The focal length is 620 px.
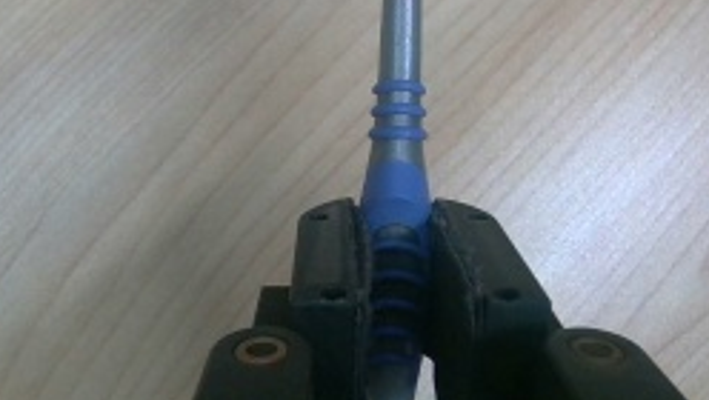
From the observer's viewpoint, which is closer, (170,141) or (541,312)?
(541,312)

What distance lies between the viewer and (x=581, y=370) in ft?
0.22

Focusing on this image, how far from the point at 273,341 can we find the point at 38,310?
10.1cm

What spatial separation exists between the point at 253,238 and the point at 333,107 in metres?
0.04

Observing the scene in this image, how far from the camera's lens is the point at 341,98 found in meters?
0.16

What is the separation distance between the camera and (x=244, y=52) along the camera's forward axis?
15.8 cm

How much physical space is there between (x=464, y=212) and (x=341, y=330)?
1.38 inches

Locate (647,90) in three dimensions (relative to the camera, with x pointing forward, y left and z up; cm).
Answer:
(16.8, -7.7, 2.9)

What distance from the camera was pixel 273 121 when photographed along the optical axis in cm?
15.7

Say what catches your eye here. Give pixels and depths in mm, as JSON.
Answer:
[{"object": "toothbrush", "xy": [393, 195], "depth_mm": 100}]

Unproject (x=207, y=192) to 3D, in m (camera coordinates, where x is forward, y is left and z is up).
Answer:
(0.154, 0.037, 0.002)

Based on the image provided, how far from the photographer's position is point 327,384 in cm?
7.7

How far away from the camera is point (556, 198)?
164 mm

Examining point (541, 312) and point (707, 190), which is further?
point (707, 190)

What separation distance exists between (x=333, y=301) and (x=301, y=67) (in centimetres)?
9.5

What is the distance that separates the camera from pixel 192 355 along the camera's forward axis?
15.1cm

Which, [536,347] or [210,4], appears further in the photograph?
[210,4]

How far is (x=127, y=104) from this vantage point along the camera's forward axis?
0.15m
